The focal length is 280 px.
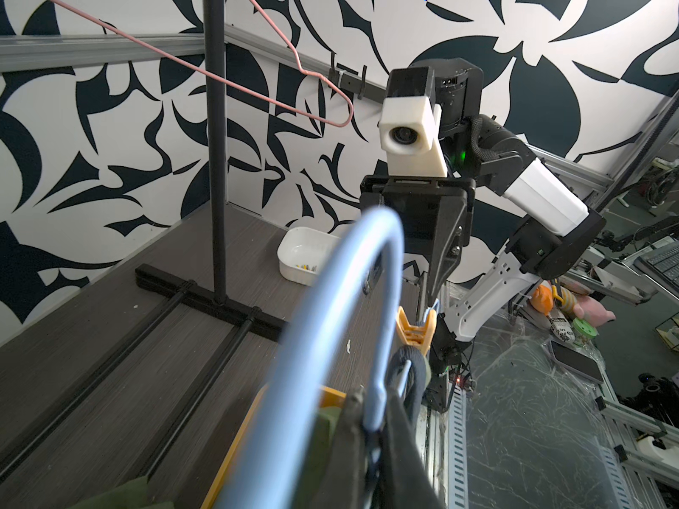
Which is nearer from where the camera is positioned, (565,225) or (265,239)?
(565,225)

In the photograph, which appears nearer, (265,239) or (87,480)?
(87,480)

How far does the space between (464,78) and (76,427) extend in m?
0.691

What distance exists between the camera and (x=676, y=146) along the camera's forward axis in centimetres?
51.3

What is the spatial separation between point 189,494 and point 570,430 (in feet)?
2.588

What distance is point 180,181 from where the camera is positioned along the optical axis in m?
0.794

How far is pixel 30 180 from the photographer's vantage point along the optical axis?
517 mm

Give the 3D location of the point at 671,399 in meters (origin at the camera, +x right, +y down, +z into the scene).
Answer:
(1.287, 0.530, 0.991)

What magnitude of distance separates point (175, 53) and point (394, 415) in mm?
782

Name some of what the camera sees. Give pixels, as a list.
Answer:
- blue hanger (322, 286)

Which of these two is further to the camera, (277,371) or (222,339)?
(222,339)

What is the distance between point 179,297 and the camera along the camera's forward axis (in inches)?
25.36

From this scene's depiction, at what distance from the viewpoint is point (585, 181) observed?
0.609 m

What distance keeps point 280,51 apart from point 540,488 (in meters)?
1.040

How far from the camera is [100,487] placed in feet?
1.458

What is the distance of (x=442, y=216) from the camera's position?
0.217 metres

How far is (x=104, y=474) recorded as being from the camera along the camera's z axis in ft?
1.490

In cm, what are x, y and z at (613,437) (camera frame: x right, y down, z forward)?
(66.8, 41.8, 64.0)
